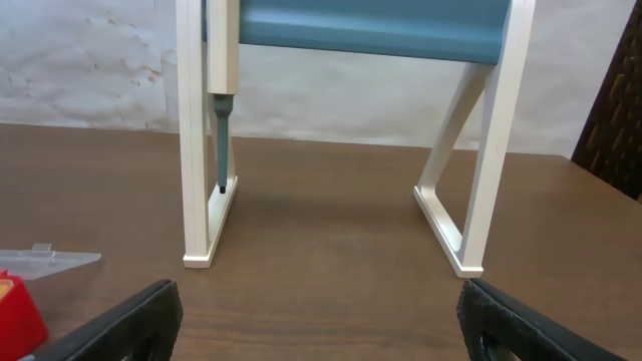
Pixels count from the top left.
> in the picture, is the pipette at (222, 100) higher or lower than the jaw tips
higher
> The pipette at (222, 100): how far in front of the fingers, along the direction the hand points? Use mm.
approx. 195 millimetres
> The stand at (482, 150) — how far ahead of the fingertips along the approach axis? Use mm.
approx. 218 millimetres
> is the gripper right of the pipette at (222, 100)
yes
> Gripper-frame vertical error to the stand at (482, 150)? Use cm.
down by 4.3 centimetres
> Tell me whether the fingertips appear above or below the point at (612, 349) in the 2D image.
above
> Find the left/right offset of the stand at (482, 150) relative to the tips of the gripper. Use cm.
right by 14.8 centimetres
